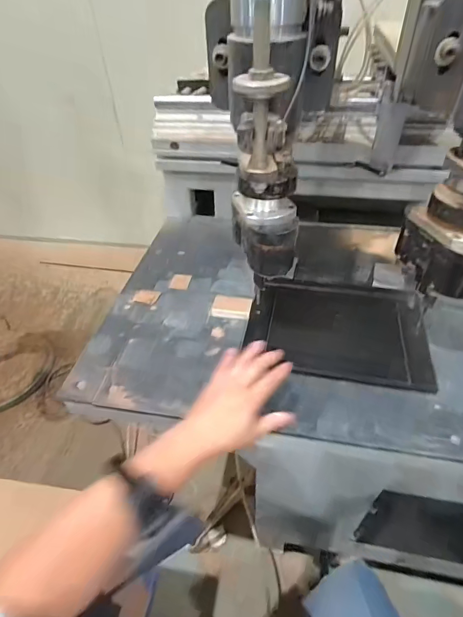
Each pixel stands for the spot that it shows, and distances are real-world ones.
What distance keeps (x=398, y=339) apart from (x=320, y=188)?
389 mm

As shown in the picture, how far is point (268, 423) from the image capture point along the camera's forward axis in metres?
0.435

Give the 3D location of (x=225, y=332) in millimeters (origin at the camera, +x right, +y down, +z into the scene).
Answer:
(-11, 41, 632)

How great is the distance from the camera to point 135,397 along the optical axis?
0.544 metres

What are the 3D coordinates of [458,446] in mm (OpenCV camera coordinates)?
(292, 178, 475)

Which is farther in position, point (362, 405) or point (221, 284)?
point (221, 284)

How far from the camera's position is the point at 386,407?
518 mm

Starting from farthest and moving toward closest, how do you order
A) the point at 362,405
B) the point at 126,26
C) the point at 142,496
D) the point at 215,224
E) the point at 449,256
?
1. the point at 126,26
2. the point at 215,224
3. the point at 362,405
4. the point at 449,256
5. the point at 142,496

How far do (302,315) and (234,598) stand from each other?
776 millimetres

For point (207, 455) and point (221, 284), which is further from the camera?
point (221, 284)

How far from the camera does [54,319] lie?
5.888 ft

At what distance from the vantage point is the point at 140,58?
1686 millimetres

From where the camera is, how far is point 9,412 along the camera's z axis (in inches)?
54.75

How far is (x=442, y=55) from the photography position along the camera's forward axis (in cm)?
41.1

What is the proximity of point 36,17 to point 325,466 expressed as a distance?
1.766 metres

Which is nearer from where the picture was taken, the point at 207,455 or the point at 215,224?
the point at 207,455

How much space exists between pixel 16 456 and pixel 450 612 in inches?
56.76

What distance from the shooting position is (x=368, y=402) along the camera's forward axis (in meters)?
0.525

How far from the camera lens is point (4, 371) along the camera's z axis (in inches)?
58.27

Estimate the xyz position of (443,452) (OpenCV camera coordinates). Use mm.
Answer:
(273, 185, 474)

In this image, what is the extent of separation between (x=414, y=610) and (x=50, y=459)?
126.8cm

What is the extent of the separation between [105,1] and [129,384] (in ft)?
5.390

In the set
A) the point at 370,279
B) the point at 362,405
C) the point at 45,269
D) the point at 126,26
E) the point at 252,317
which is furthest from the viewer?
the point at 45,269
